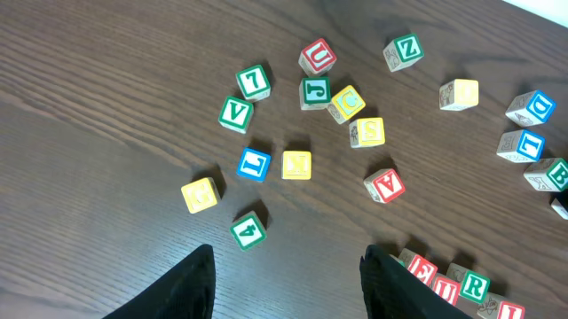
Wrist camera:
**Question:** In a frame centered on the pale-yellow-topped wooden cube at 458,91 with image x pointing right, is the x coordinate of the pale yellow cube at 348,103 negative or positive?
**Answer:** negative

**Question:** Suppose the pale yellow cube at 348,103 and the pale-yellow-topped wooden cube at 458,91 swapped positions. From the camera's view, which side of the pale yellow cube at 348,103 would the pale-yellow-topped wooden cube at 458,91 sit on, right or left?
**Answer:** left

